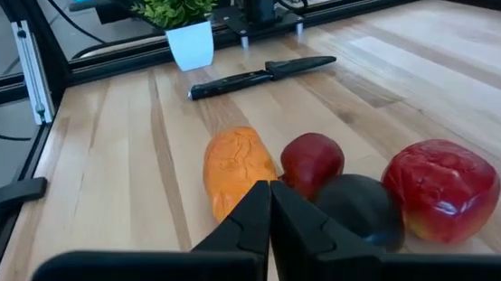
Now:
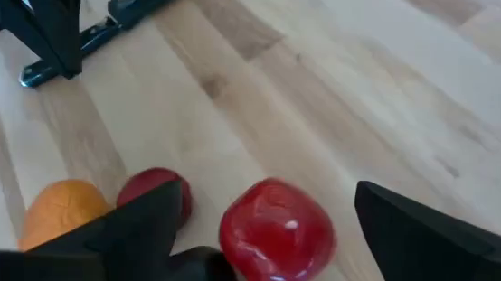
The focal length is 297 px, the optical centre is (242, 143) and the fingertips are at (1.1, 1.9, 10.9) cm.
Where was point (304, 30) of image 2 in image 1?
[422, 97]
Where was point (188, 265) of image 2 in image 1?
[364, 178]
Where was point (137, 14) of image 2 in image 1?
[285, 72]
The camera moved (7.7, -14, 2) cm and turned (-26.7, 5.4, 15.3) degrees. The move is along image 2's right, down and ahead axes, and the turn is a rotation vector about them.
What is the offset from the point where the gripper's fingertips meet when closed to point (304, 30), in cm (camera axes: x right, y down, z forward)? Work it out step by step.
In image 1: (422, 97)
Lens distortion: small
With the camera's turn undone = (422, 97) rotated by (26.7, -5.4, -15.3) degrees = (383, -116)
Disparity in y = -116 - 30 = -146 px
Pixels from centre = -116 - 143 = -259 px
Depth = (focal length * move down - pixels from centre * move ahead) / disparity = (297 * (-14) - (-259) * 2) / (-146) = (-4158 - (-518)) / (-146) = -3640 / (-146) = 24.9 cm
Right of the camera = (x - centre x) * depth / focal length = (304 - 242) * 24.9 / 297 = 5.2 cm
Down from the camera = (y - centre y) * depth / focal length = (30 - 143) * 24.9 / 297 = -9.5 cm
From the fingertips = (right, down, depth) - fingertips = (5.2, -9.5, 24.9) - (1.1, 1.9, 10.9) = (4.1, -11.4, 14.0) cm
Between the fingers? no
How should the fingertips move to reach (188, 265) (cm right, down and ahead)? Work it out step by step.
In image 1: (364, 178)
Lens distortion: small
With the camera's turn undone = (364, 178) rotated by (26.7, -5.4, -15.3) degrees = (326, 5)
Disparity in y = 5 - 265 = -260 px
Pixels from centre = 5 - 143 = -138 px
Depth = (focal length * move down - pixels from centre * move ahead) / disparity = (297 * (-14) - (-138) * 2) / (-260) = (-4158 - (-276)) / (-260) = -3882 / (-260) = 14.9 cm
Right of the camera = (x - centre x) * depth / focal length = (188 - 242) * 14.9 / 297 = -2.7 cm
Down from the camera = (y - centre y) * depth / focal length = (265 - 143) * 14.9 / 297 = 6.1 cm
From the fingertips = (right, down, depth) - fingertips = (-2.7, 6.1, 14.9) - (1.1, 1.9, 10.9) = (-3.8, 4.2, 4.0) cm
Between the fingers? no
